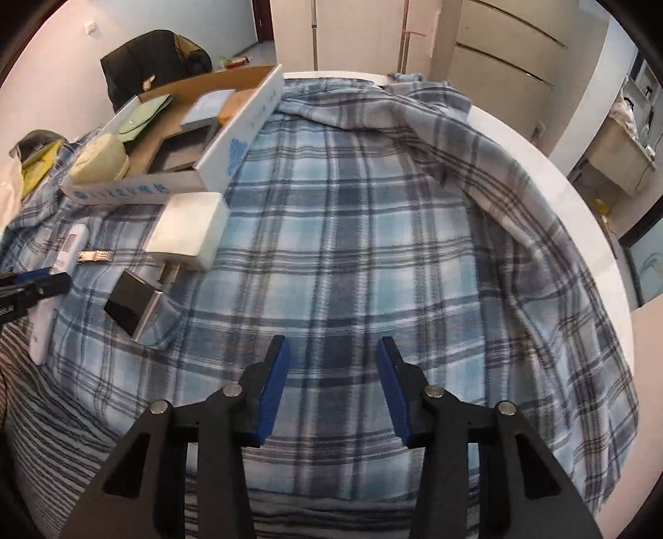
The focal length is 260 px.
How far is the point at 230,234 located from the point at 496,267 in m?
0.175

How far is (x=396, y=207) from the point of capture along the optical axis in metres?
0.165

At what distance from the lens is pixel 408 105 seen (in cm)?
15.6

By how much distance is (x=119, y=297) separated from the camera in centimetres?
10.7

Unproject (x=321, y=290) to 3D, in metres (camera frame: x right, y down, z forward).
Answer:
(-0.005, 0.007, 0.140)

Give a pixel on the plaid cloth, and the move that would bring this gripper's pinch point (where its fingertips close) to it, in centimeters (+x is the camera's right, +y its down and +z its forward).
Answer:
(372, 248), offset (2.4, -5.3, 2.2)

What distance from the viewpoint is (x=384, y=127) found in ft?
0.595

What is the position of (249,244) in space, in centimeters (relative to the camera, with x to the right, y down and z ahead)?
(-5.1, -2.0, 15.4)

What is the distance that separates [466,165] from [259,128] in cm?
18.0

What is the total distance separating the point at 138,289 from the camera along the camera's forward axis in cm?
10.9

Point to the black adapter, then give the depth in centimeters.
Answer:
(132, 305), 10.5 centimeters

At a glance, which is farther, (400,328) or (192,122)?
(192,122)

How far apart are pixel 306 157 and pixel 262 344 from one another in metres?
0.147

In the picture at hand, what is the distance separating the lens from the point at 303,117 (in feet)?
0.715

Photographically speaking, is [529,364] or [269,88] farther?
[269,88]

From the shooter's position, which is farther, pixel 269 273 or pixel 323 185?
pixel 323 185

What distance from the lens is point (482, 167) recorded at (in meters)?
0.140

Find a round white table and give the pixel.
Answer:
(561,190)

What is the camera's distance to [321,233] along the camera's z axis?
15.6 centimetres

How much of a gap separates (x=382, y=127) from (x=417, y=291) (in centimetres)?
13.9
